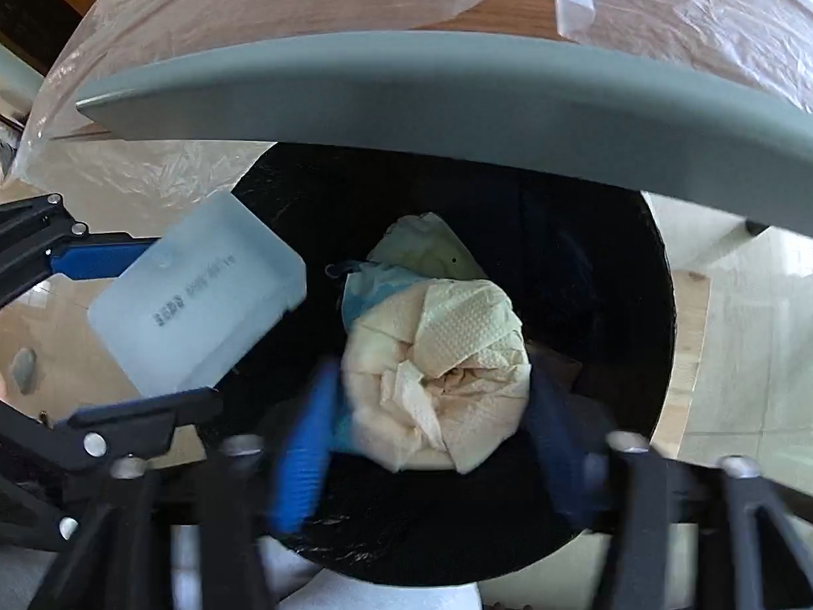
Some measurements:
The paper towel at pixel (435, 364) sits 10.6 cm from the camera.
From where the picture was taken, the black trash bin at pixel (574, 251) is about 23.1 cm away.
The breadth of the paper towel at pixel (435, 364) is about 5.1 cm.
